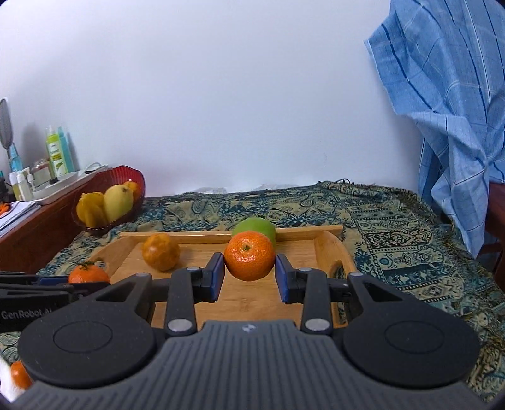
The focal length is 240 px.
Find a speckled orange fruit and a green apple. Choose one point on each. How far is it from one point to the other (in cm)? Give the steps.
Speckled orange fruit: pixel (249, 252), depth ≈ 13.3 cm
Green apple: pixel (255, 224), depth ≈ 28.6 cm
Gap across the image ≈ 0.7 cm
Depth gap = 28.6 - 13.3 = 15.3 cm
Distance = sqrt(gap across the image^2 + depth gap^2) = sqrt(0.7^2 + 15.3^2) = 15.3 cm
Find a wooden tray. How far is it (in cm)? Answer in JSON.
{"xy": [309, 247], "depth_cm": 31.6}
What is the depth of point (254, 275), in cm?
13.1
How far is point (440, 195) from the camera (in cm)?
41.8
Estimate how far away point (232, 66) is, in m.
0.550
